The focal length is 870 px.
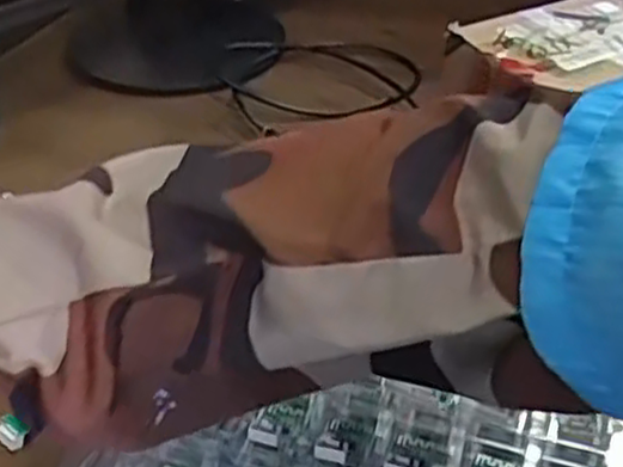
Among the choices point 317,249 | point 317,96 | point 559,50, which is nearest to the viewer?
point 317,249

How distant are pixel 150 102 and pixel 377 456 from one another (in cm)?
40.2

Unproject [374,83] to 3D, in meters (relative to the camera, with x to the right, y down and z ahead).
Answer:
(0.051, -0.121, 0.707)

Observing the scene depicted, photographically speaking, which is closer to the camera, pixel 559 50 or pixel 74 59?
pixel 559 50

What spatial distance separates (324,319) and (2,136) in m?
0.463

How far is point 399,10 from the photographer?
88.8 cm

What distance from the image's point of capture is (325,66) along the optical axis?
727mm

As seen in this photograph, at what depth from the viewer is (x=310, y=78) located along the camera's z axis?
28.21 inches

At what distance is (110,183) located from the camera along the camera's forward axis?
29.1 cm

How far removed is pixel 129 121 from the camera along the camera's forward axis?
0.663 m

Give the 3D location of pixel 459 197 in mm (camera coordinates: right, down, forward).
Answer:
(47, -11, 282)

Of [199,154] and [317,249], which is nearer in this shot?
[317,249]

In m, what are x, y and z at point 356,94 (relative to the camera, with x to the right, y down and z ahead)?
(0.036, -0.110, 0.696)

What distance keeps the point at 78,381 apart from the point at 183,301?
0.142 feet

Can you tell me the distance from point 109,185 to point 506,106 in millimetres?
136

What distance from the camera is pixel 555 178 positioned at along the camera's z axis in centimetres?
26.2

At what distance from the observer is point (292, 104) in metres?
0.676

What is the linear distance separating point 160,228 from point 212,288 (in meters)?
0.026

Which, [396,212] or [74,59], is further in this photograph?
[74,59]

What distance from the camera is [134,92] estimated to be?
0.689 metres

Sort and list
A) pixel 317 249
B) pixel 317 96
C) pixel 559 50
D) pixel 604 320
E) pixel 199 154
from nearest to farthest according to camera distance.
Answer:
pixel 604 320 < pixel 317 249 < pixel 199 154 < pixel 559 50 < pixel 317 96

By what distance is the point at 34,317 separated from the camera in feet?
0.892

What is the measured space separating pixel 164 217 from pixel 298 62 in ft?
1.568
